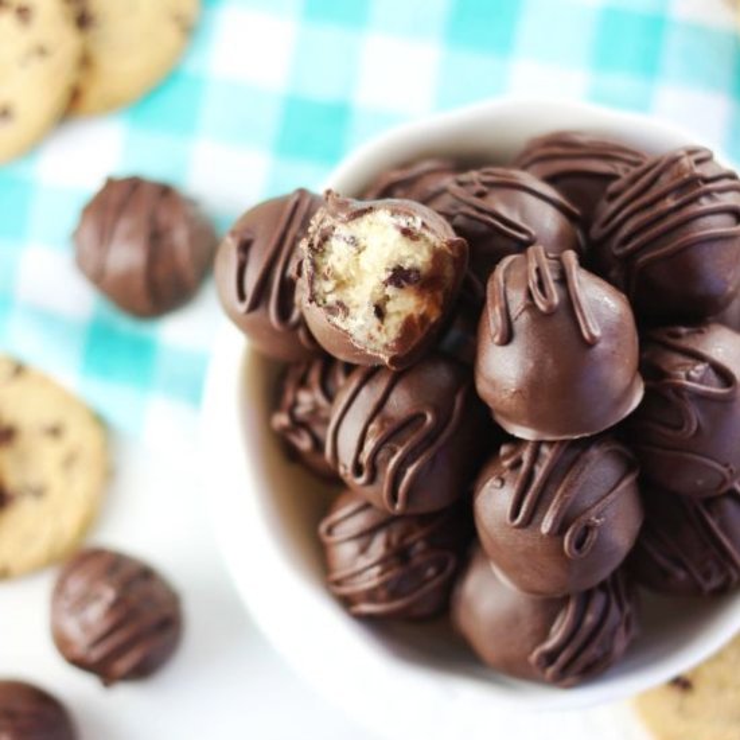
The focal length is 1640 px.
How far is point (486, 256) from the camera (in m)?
0.31
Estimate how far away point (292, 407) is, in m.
0.34
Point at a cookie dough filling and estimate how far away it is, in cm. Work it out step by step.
Position in the image: (382, 275)
Edge pixels: (314, 234), (446, 311)
Size in the image = √((446 − 314)² + (311 − 234)²) = 153 px
True size ≈ 2.8 cm
Distance from the camera = focal length × true size / size in the image = 1640 × 2.8 / 153 = 30.0 cm
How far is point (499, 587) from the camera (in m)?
0.33
